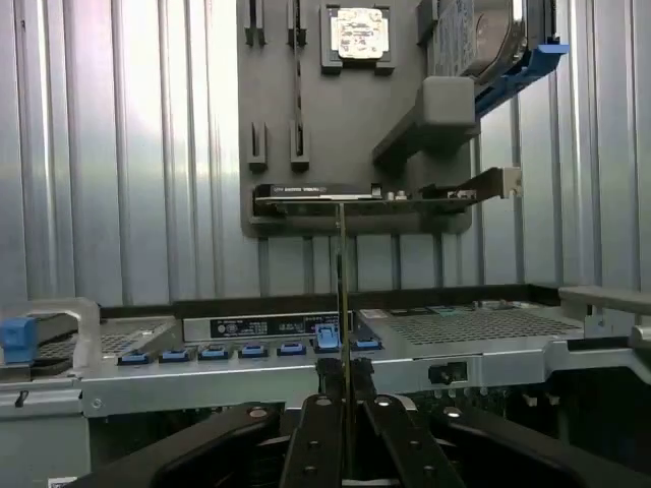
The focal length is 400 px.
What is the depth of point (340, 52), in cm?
33.8
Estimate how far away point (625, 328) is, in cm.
22.0
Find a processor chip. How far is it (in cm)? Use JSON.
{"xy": [358, 29], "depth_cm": 33.9}
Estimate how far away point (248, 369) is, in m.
0.19
